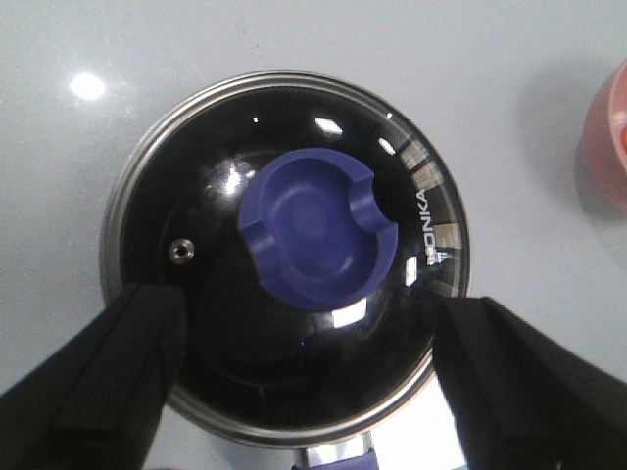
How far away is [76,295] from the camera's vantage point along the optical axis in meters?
0.29

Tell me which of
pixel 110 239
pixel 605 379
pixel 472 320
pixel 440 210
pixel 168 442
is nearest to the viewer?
pixel 605 379

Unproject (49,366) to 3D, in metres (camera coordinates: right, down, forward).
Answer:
(-0.042, 0.025, 0.078)

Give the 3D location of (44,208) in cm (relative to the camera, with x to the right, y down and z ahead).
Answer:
(-16.3, -0.3, 29.3)

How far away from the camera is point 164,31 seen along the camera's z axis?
1.088 ft

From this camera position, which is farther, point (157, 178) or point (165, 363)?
point (157, 178)

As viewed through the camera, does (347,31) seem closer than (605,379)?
No

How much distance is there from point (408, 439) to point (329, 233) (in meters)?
0.18

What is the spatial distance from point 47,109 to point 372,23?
23.4 cm

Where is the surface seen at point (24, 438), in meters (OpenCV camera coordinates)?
(-0.038, 0.030, 0.063)

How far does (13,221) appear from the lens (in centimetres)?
28.8

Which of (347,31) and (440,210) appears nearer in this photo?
(440,210)

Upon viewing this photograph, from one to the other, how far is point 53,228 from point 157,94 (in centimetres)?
10.7

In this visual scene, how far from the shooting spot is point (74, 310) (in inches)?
11.22

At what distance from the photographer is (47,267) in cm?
28.7

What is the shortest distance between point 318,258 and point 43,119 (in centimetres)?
22.1

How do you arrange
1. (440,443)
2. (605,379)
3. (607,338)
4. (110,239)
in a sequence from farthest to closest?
1. (607,338)
2. (440,443)
3. (110,239)
4. (605,379)

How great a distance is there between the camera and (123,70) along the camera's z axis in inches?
12.62

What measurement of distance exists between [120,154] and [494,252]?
0.864 ft

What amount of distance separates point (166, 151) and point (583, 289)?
0.31 meters

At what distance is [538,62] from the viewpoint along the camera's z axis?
15.26 inches

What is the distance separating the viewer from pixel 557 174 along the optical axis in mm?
369

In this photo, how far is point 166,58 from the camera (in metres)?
0.33
